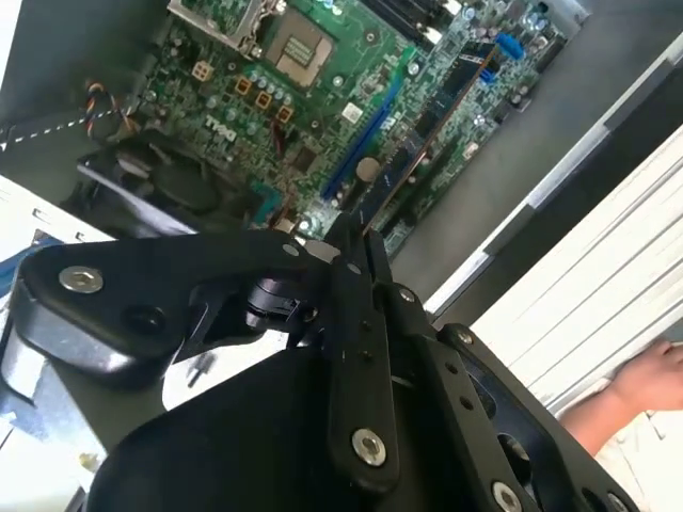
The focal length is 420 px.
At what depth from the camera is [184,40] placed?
12.24 inches

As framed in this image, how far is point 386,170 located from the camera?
0.506ft

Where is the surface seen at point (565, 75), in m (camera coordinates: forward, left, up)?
(0.287, -0.154, 0.124)

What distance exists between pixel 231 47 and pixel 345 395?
313mm

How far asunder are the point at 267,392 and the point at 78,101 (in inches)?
10.87

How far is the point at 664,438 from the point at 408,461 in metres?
0.955

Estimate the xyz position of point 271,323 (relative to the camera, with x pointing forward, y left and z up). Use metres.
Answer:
(0.108, 0.018, -0.018)

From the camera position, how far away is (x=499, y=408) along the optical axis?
99 mm

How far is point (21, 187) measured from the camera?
0.205 m

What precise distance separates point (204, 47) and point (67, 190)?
0.513 feet

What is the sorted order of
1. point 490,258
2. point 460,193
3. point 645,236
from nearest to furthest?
point 490,258
point 460,193
point 645,236

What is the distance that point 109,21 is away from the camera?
248 mm

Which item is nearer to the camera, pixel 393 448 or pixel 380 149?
pixel 393 448

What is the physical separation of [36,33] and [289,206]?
210 mm

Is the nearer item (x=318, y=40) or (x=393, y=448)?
(x=393, y=448)

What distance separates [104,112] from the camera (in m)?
0.290

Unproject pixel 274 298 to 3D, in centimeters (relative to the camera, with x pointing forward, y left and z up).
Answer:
(10.6, 1.6, -1.1)

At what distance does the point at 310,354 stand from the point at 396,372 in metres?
0.022

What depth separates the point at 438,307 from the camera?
0.234 m

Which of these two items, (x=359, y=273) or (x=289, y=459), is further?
(x=359, y=273)

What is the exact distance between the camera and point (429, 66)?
0.317 m

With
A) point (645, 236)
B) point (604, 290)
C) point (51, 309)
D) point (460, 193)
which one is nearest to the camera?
point (51, 309)

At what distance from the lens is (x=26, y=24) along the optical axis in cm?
18.8
